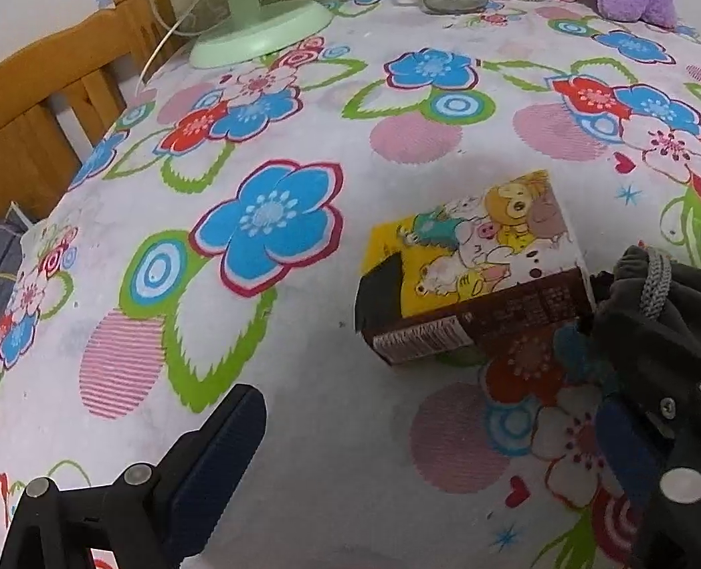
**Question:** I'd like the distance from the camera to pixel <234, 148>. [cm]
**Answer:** Approx. 25.9 centimeters

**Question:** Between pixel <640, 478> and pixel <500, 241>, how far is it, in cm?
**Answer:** Approx. 7.7 centimeters

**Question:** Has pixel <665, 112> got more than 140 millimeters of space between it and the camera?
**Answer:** Yes

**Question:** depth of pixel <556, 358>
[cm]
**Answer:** Approx. 13.3 centimeters

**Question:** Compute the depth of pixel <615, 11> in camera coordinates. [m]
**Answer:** Approx. 0.323 meters

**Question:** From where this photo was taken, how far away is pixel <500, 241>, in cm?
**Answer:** Approx. 11.5 centimeters

